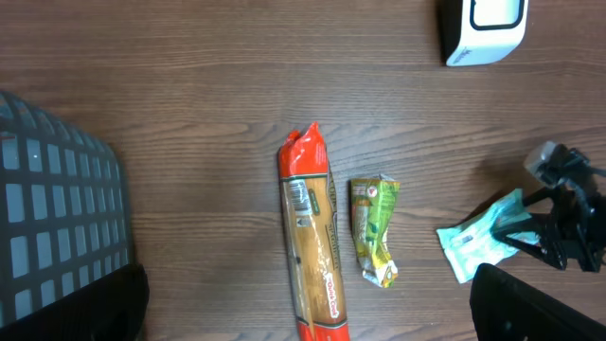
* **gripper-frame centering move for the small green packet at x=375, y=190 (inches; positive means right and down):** +3.4, +4.5
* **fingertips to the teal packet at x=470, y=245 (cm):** 40.3
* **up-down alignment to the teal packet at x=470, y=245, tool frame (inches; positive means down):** +8.1
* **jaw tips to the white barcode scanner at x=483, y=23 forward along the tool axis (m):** 0.369
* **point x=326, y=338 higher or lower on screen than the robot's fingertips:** lower
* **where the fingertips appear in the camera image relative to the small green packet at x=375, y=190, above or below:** below
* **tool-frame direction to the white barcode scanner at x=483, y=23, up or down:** up
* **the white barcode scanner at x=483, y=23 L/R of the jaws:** right
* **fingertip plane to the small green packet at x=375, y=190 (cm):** 25.9
